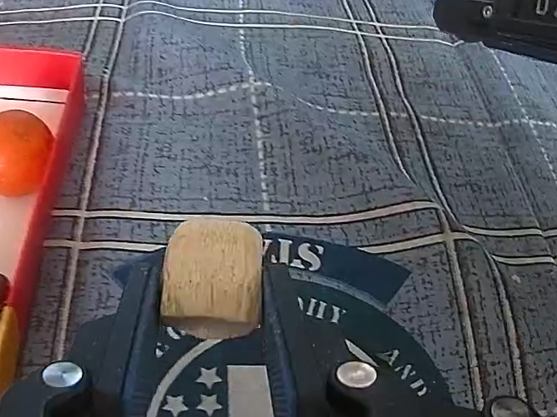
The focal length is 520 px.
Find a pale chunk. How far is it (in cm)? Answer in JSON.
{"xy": [213, 277], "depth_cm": 11.0}
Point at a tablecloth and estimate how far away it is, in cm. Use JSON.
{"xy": [257, 81], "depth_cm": 24.7}
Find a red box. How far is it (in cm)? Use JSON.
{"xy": [32, 236], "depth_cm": 15.1}
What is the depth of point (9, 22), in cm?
28.5
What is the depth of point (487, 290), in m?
0.168
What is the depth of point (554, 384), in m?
0.138
